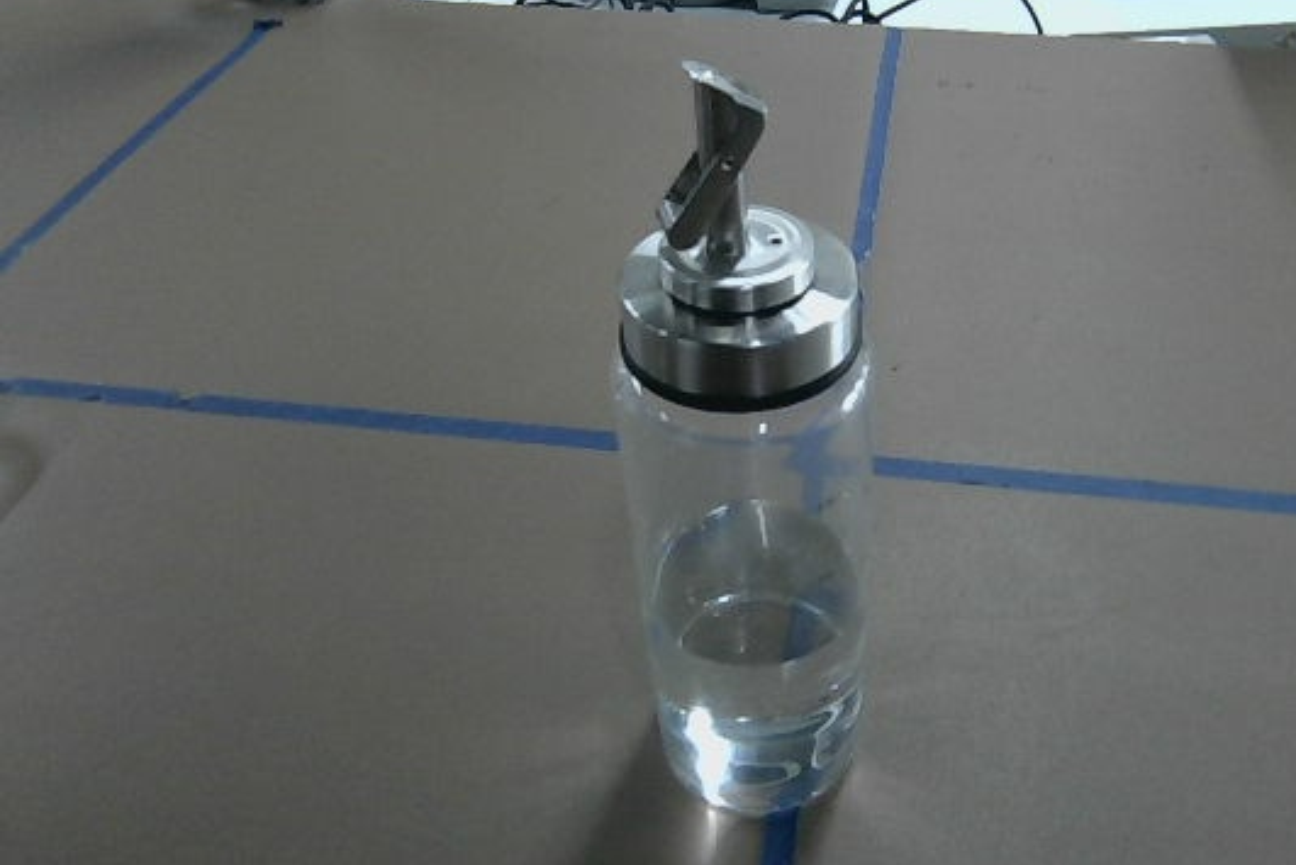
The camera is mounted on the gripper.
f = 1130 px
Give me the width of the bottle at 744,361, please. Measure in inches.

2.2 inches

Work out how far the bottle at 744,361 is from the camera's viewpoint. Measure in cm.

22.2 centimetres

